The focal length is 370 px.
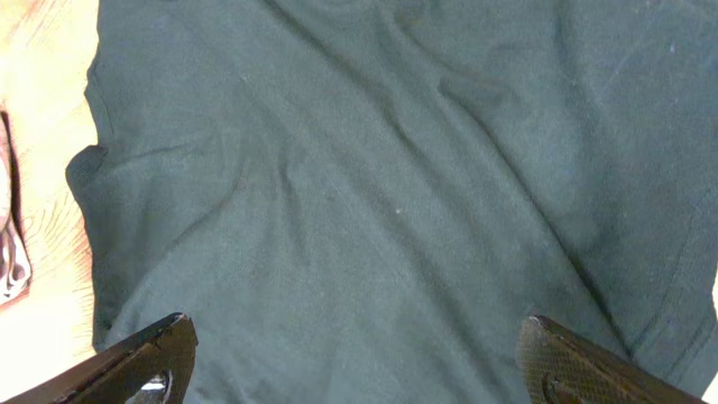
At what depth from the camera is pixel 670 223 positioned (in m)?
0.204

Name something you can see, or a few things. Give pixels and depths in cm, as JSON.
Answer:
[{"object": "cloth", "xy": [370, 192], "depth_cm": 28.3}]

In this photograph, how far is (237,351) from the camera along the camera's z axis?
349mm

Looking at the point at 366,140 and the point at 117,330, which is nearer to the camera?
the point at 366,140

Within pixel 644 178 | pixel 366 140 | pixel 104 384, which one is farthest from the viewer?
pixel 366 140

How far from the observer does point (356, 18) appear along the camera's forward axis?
0.282m

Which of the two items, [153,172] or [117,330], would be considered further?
[117,330]

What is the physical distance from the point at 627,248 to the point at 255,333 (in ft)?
0.983

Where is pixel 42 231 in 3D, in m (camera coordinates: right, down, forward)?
(-0.430, 0.043, 0.494)

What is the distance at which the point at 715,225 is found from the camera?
19.6 cm

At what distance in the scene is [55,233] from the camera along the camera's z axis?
47.9 centimetres

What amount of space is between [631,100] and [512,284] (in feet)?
0.430

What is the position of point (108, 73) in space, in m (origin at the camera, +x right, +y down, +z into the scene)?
(-0.287, -0.147, 0.418)

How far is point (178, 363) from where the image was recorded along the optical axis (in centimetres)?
8.8

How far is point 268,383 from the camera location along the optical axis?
33.4 centimetres

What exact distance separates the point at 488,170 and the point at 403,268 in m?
0.094

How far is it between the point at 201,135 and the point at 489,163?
27.0 cm

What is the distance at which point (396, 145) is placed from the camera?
0.893 ft
